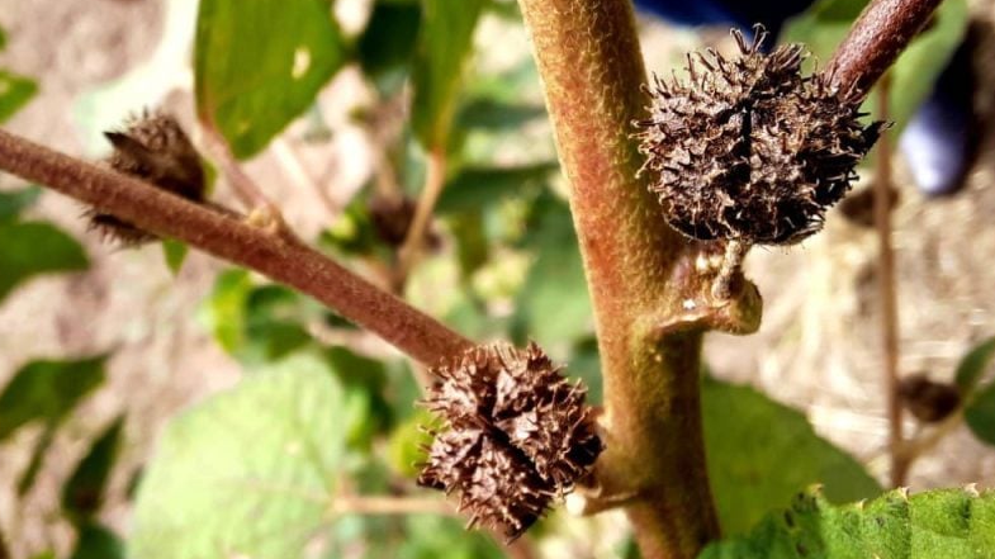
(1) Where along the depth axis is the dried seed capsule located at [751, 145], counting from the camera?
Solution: 72 mm.
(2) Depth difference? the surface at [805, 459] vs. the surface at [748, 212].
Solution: 31 mm.
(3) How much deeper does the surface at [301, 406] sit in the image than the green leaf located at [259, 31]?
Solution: 31 mm.
